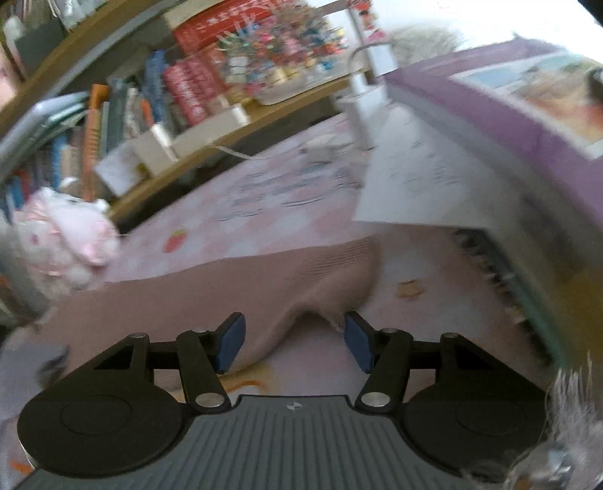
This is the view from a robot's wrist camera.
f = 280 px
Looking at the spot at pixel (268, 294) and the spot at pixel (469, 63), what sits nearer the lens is the spot at pixel (469, 63).
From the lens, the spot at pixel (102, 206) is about 41.7 cm away.
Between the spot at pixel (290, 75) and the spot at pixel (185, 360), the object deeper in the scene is the spot at pixel (290, 75).
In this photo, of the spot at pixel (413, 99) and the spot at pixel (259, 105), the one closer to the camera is the spot at pixel (413, 99).
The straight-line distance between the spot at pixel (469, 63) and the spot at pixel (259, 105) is 38.6 cm.
